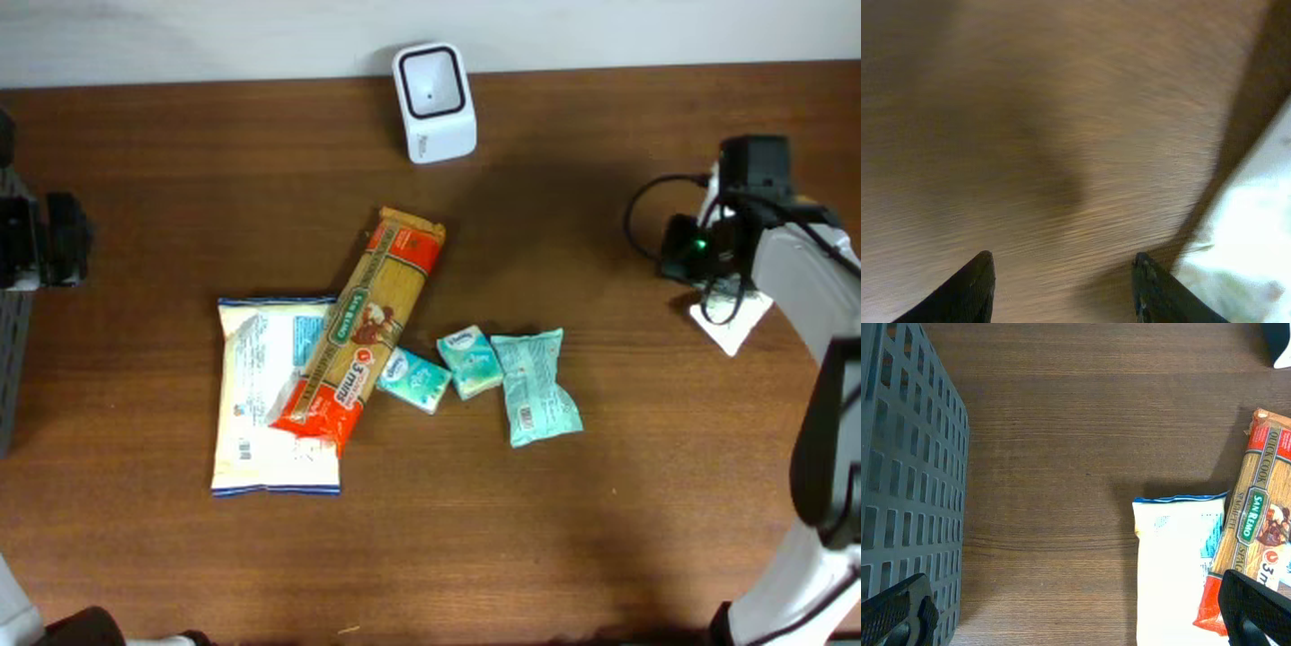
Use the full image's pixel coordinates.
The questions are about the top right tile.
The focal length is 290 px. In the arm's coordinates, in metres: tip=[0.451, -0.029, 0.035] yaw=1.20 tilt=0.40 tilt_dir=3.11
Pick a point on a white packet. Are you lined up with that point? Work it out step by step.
White packet: pixel (1288, 224)
Spot straight below the gripper: (1074, 228)
Offset right in the picture ~ 0.092 m
Offset up in the picture ~ 0.007 m
Picture right, in the arm's axes = (cos(yaw), sin(yaw)) = (cos(1.20), sin(1.20)) = (0.362, 0.932)
Picture up, in the arm's axes = (-sin(yaw), cos(yaw)) = (-0.932, 0.362)
Move = offset right * picture right + offset up * picture up = 0.092 * (0.362, 0.932) + 0.007 * (-0.932, 0.362) = (0.027, 0.088) m
New position = tip + move = (0.451, -0.029) + (0.027, 0.088) = (0.478, 0.059) m
Length of the move = sqrt(0.027**2 + 0.088**2) = 0.092 m
Lined up (within 0.02 m)? 0.092 >= 0.02, so no
